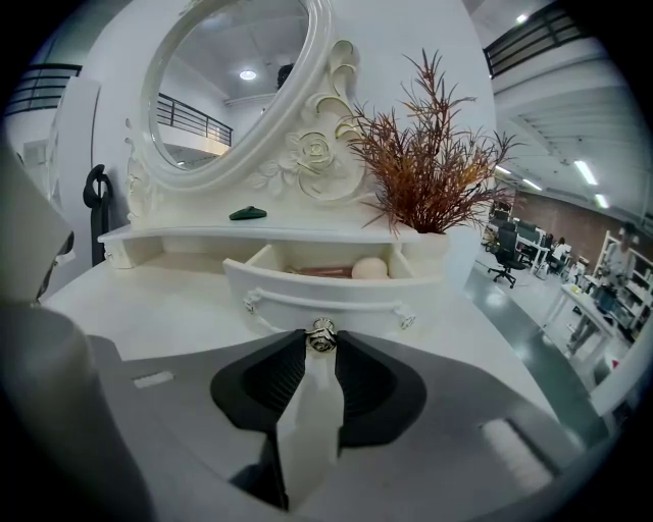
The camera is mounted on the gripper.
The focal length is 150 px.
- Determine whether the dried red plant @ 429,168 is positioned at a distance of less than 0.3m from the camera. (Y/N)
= Y
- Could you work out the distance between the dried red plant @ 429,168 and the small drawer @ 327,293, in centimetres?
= 18.4
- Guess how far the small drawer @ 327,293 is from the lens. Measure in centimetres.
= 10.8
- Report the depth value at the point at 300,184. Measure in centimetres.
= 24.3
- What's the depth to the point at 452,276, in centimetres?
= 23.9
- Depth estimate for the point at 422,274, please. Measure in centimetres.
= 21.6
